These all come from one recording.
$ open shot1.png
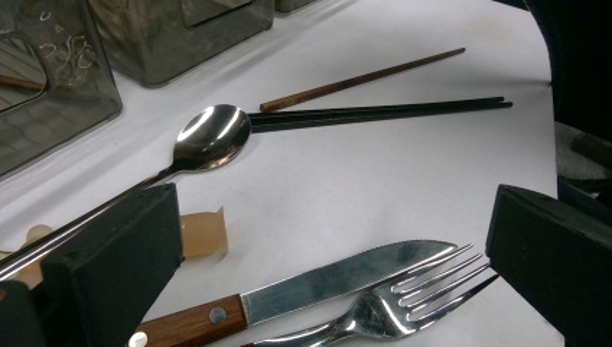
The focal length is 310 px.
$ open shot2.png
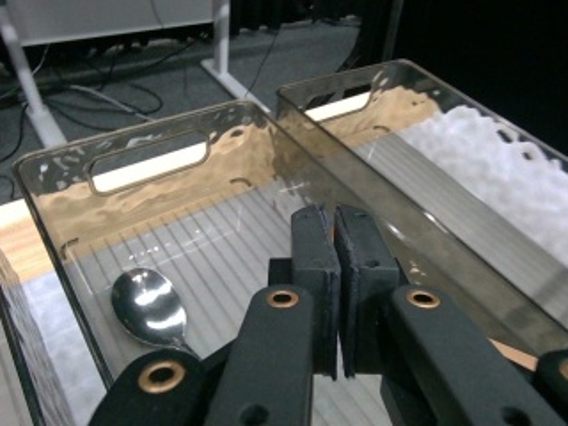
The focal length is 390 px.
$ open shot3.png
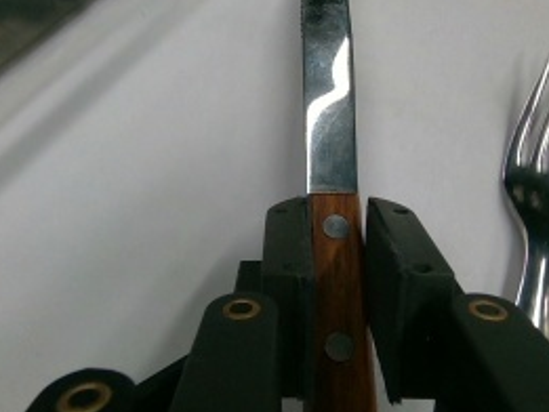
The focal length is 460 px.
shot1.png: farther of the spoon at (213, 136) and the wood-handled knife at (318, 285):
the spoon
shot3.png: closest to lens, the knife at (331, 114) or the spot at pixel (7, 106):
the knife at (331, 114)
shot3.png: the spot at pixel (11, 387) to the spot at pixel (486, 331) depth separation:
4.7 cm
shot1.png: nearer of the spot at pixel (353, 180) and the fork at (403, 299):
the fork at (403, 299)
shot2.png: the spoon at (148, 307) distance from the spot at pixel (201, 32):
198.3 cm
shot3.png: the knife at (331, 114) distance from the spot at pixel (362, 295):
4.5 cm
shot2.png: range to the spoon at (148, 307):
23.0 cm
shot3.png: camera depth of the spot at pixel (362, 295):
8.7 cm
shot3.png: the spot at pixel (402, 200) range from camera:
12.9 cm
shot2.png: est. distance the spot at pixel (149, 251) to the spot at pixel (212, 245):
4.2 cm
